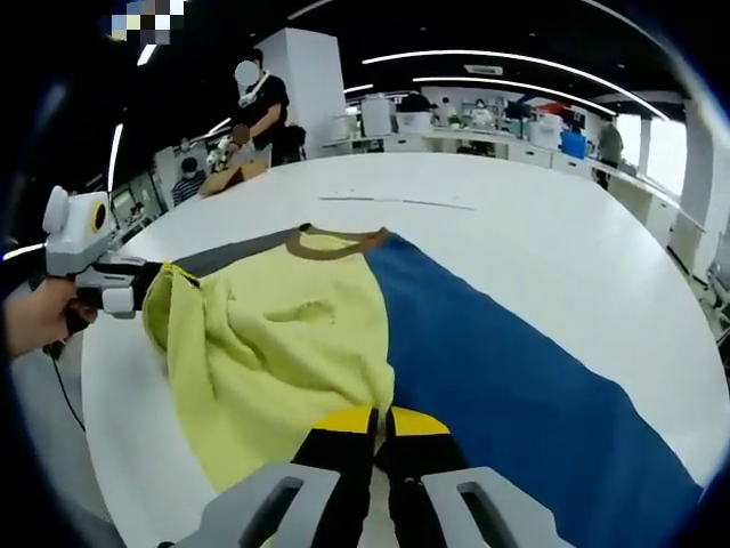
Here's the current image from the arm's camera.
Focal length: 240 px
[request] Quick one: depth of the collar at (333, 242)? (in cm) Reply in plain English.
[reply] In camera coordinates, the collar at (333, 242) has a depth of 27.7 centimeters.
[request] which of the grey strip at (234, 257) and the blue panel at (513, 365) does the camera see from farther away
Reply in plain English.
[reply] Between the grey strip at (234, 257) and the blue panel at (513, 365), the more distant from the lens is the grey strip.
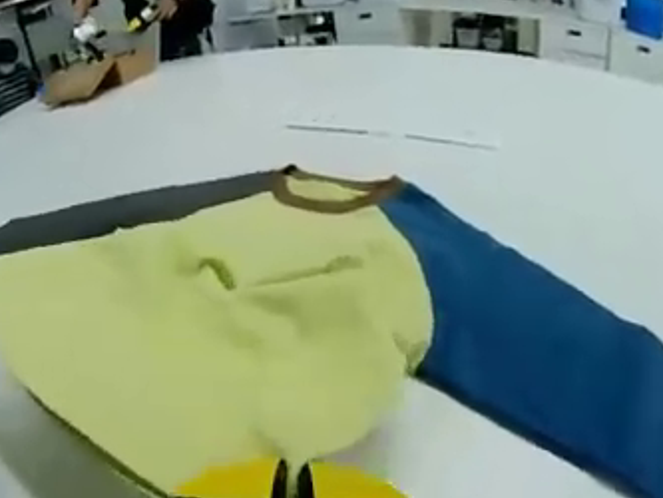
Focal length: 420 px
[request] Quick one: depth of the cardboard box at (96, 74)? (in cm) Reply in plain English.
[reply] In camera coordinates, the cardboard box at (96, 74) has a depth of 106.0 centimeters.
[request] which of the spot at (239, 162) and the white round table at (584, 178) does the camera see from farther away
Reply in plain English.
[reply] Between the spot at (239, 162) and the white round table at (584, 178), the more distant from the lens is the spot at (239, 162).
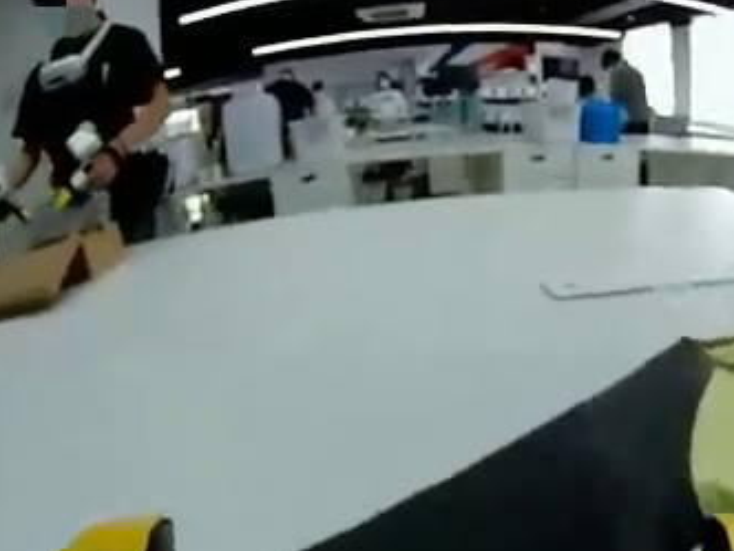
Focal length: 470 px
[request] Quick one: depth of the spot at (87, 514)? (in cm) Reply in plain English.
[reply] In camera coordinates, the spot at (87, 514) has a depth of 24.9 centimeters.
[request] which of the spot at (354, 12) and the white table at (328, 315) does the camera see from farther away
Reply in plain English.
[reply] Between the spot at (354, 12) and the white table at (328, 315), the more distant from the lens is the spot at (354, 12).
